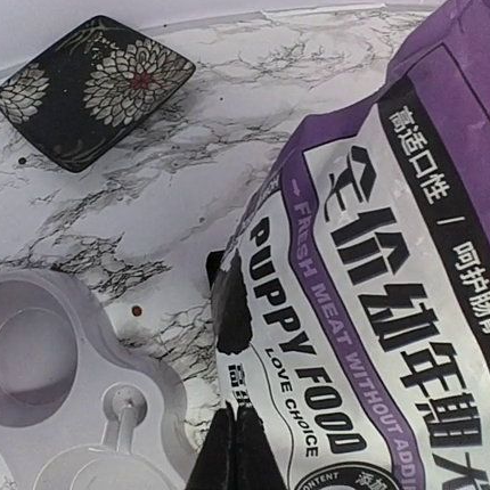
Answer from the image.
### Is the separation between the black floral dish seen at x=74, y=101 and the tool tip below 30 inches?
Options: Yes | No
Yes

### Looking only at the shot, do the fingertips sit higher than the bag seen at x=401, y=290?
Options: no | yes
no

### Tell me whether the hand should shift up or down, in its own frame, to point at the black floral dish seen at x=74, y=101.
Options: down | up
up

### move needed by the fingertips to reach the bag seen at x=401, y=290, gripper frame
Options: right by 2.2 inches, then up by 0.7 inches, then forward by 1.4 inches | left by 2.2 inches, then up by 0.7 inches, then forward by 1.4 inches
right by 2.2 inches, then up by 0.7 inches, then forward by 1.4 inches

